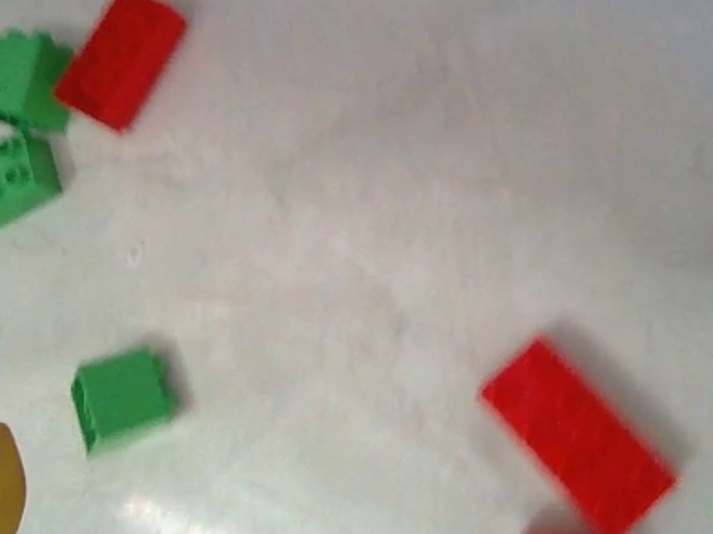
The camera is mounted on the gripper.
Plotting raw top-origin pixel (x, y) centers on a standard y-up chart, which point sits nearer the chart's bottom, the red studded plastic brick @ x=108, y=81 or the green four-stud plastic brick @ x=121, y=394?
the red studded plastic brick
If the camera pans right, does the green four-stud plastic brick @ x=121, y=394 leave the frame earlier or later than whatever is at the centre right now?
earlier
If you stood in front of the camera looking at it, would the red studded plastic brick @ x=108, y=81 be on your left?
no
